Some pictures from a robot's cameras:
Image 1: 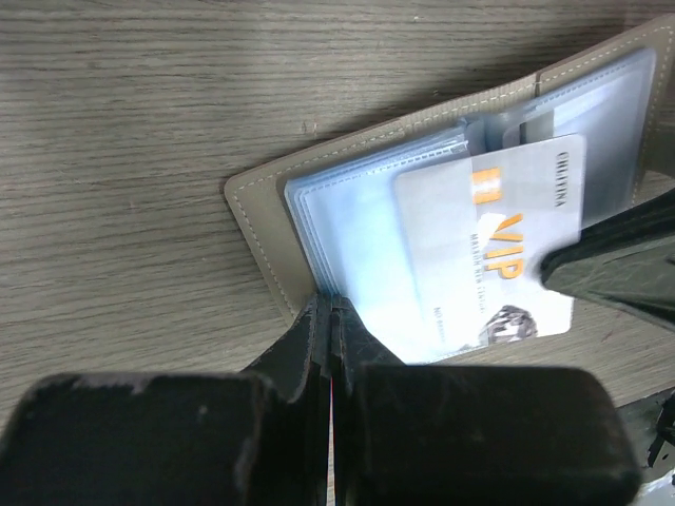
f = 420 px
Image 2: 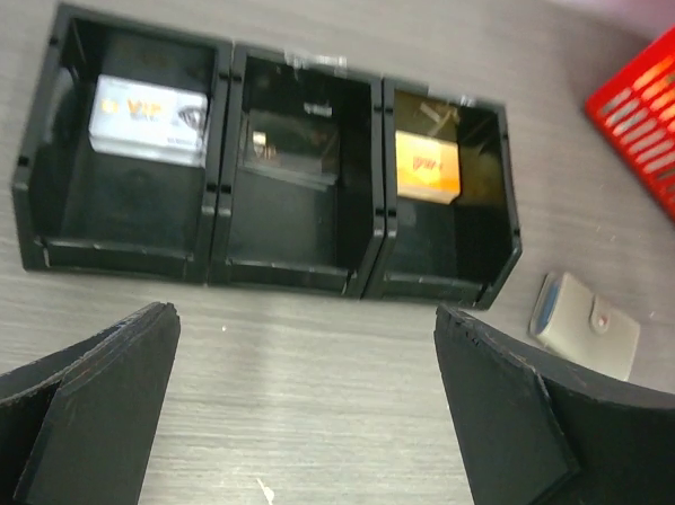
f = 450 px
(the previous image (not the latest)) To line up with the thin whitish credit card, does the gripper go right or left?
Right.
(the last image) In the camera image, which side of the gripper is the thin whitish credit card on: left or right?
Left.
